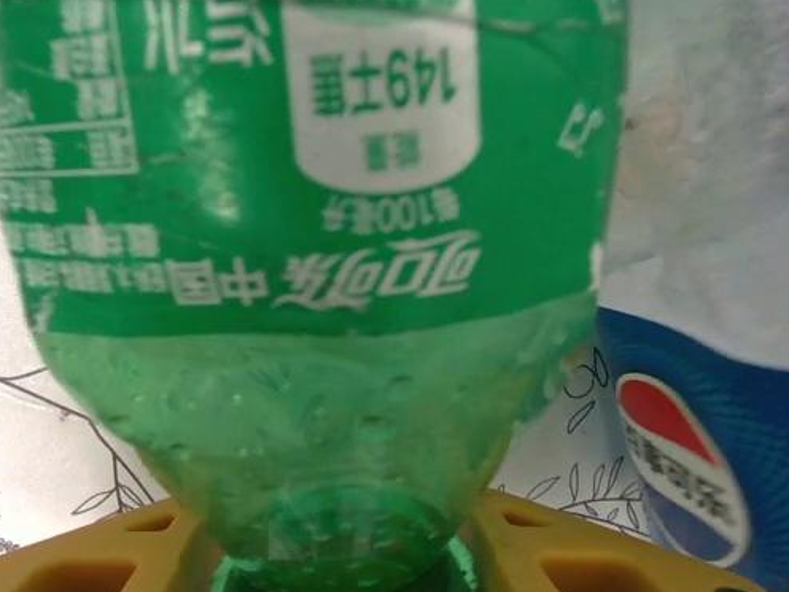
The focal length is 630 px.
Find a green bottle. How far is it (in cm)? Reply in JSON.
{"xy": [301, 233], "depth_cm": 5.2}
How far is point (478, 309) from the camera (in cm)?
5.7
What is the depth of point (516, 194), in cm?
5.5
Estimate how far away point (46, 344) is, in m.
0.061
